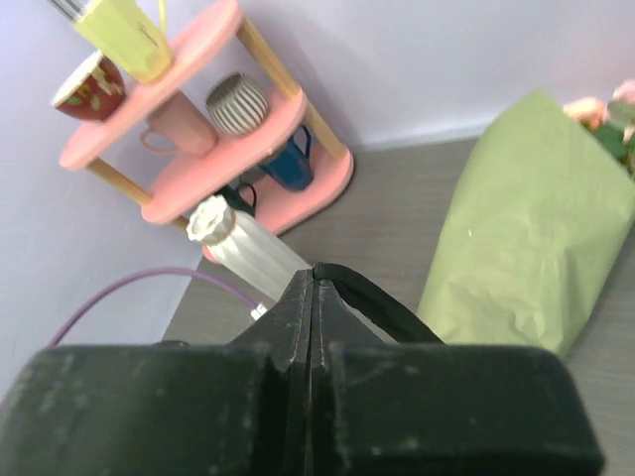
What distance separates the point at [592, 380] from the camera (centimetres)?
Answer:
39.4
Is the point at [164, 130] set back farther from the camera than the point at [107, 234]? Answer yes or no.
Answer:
No
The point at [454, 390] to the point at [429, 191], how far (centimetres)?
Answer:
64.1
